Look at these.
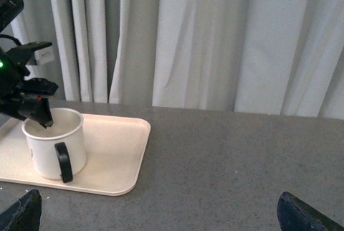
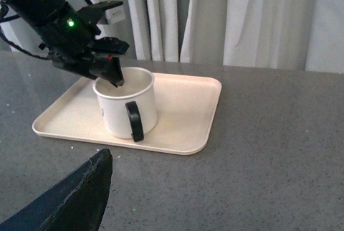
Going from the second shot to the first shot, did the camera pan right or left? right
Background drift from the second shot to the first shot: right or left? left
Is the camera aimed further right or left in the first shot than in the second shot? right
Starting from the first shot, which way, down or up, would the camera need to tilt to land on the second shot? down
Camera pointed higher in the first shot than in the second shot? yes
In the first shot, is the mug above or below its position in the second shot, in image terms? below
